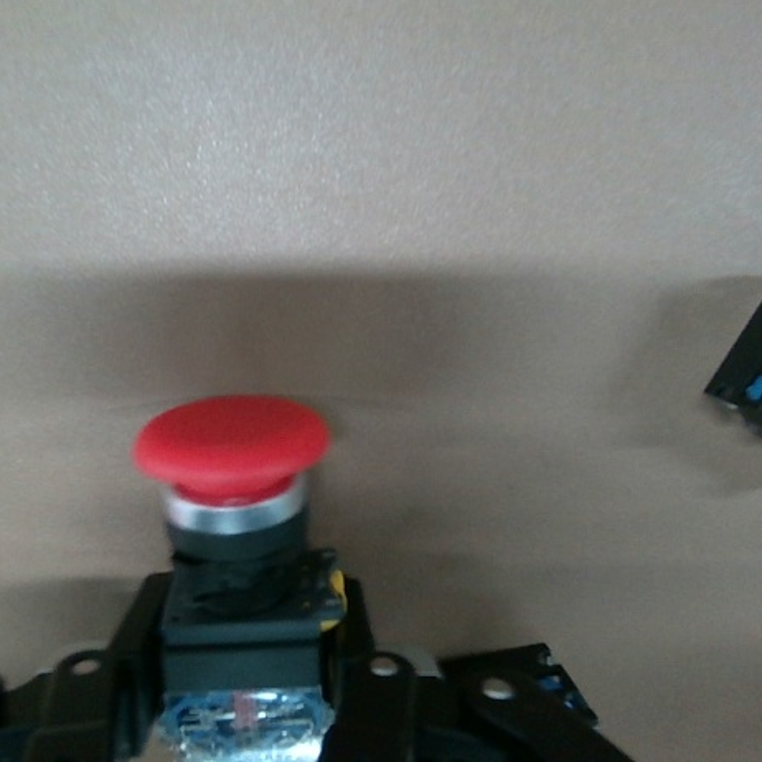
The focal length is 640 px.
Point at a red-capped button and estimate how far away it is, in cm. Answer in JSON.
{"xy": [221, 447], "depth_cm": 12.2}
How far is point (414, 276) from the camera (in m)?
0.143
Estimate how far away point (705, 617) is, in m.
0.162
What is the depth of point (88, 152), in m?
0.137
